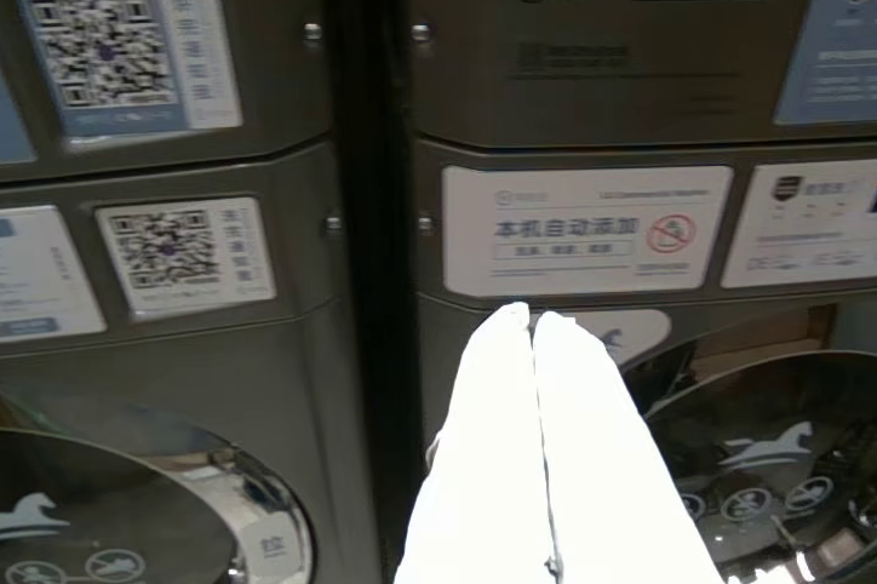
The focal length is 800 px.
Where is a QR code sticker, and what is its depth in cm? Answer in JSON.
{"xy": [99, 32], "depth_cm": 43.1}
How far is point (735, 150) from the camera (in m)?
0.528
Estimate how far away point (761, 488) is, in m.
0.853
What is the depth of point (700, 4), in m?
0.453
